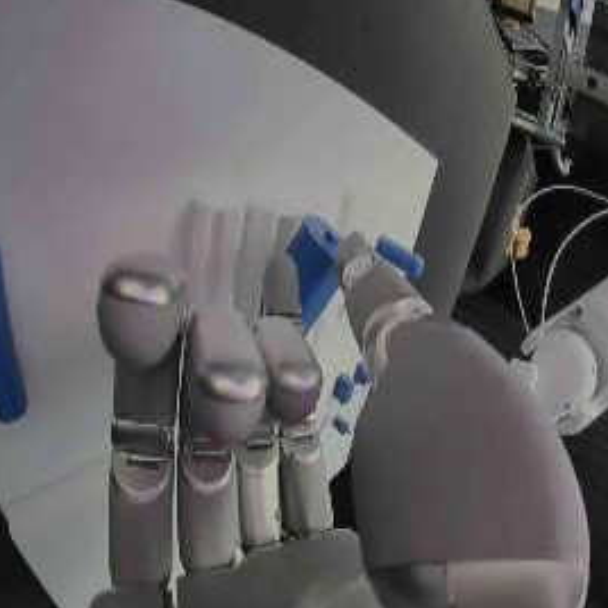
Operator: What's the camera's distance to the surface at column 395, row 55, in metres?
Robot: 0.199
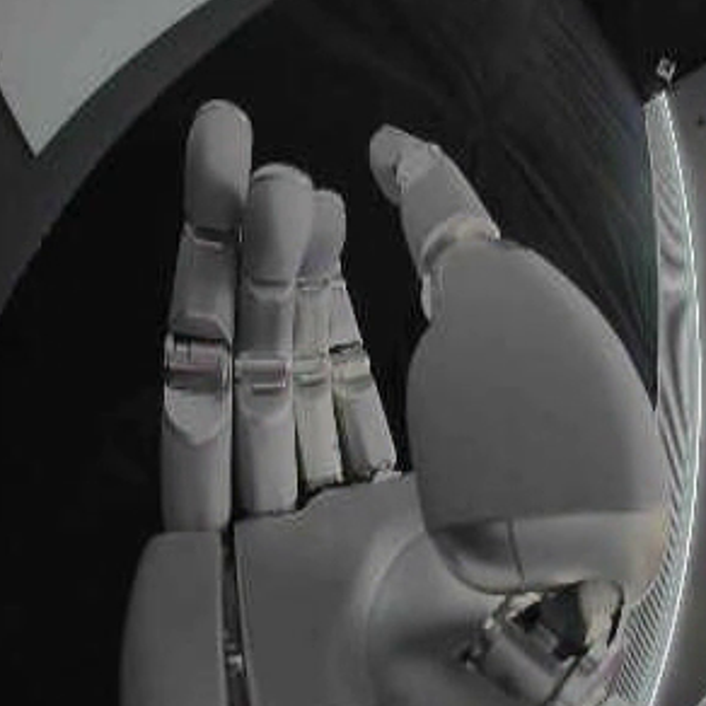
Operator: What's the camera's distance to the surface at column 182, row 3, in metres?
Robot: 0.141
